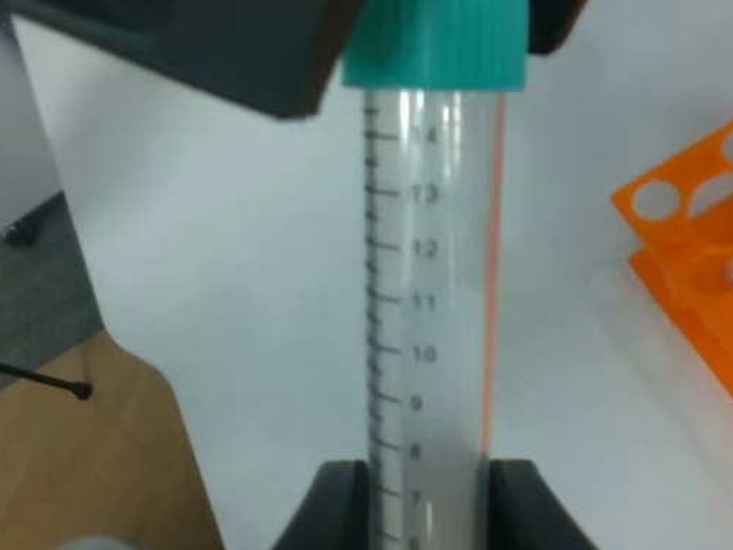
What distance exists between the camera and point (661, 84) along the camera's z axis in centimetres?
39.2

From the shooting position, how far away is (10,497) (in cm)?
156.9

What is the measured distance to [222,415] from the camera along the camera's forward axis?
40.8 cm

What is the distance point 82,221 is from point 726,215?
335 millimetres

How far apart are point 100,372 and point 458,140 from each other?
1599 millimetres

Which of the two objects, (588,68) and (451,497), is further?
(588,68)

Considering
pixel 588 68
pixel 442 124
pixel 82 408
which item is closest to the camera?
pixel 442 124

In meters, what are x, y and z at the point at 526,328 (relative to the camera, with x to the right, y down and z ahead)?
(0.068, 0.023, 0.368)

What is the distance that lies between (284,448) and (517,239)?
139 mm

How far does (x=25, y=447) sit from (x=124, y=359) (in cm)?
23.7

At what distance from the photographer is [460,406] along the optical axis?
0.101 m

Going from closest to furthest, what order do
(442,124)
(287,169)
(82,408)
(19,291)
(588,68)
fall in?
1. (442,124)
2. (588,68)
3. (287,169)
4. (82,408)
5. (19,291)

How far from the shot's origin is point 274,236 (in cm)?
43.9

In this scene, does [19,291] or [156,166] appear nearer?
[156,166]

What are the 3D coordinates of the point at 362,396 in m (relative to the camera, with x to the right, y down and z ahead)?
(-0.002, 0.054, 0.384)

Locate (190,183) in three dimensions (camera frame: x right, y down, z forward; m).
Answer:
(-0.093, -0.049, 0.474)

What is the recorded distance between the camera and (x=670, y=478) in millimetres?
322

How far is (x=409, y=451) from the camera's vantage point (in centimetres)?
10.1

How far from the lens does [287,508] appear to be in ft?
1.234

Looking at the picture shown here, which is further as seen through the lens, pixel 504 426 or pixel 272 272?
pixel 272 272

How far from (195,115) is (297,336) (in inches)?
6.13

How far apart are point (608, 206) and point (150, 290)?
233 mm

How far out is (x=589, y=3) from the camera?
0.424 m
